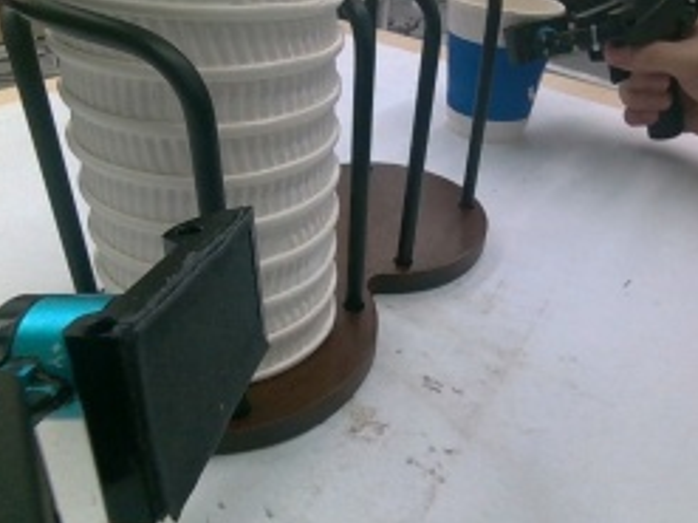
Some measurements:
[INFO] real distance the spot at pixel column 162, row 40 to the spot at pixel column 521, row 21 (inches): 11.4
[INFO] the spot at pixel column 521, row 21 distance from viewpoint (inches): 14.3
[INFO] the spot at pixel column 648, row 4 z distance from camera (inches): 13.0
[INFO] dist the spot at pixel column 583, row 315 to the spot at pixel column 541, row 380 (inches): 2.0
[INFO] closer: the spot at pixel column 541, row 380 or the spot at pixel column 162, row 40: spot at pixel column 162, row 40
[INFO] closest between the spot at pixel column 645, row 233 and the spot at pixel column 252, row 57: spot at pixel column 252, row 57
